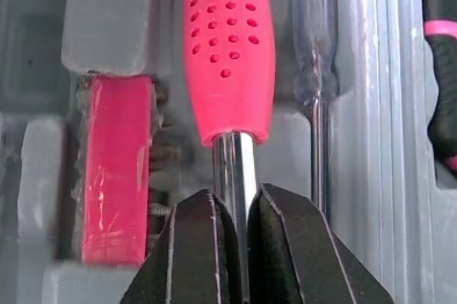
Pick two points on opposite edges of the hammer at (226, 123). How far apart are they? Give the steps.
Real size ~ 1.6 cm
Endpoints: (197, 123), (269, 123)
Apparent size = 269 - 197 = 72 px
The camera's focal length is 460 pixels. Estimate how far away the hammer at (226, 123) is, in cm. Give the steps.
Distance from the camera = focal length * real size / apparent size = 460 * 1.6 / 72 = 10.2 cm
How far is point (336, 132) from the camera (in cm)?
12.5
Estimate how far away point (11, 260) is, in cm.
11.6
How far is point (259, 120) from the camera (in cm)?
9.9
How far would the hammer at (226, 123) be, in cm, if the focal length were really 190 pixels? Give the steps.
Distance from the camera = focal length * real size / apparent size = 190 * 1.6 / 72 = 4.2 cm
